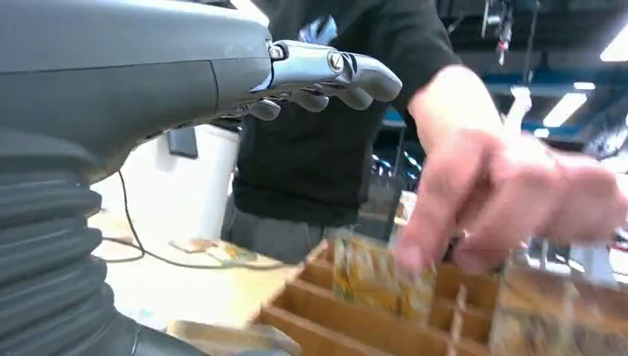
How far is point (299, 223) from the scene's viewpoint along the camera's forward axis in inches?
27.54

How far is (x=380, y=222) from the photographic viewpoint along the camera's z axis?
50.94 inches

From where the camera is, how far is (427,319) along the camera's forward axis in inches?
6.72

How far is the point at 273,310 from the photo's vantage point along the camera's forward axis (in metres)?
0.172

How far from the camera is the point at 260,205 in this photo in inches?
28.39

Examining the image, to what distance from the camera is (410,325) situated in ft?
0.532

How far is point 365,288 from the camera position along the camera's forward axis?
177 millimetres

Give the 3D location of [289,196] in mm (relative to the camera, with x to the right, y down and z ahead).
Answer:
(-52, 36, 701)

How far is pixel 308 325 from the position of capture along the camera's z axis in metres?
0.163

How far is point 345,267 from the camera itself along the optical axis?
182 mm
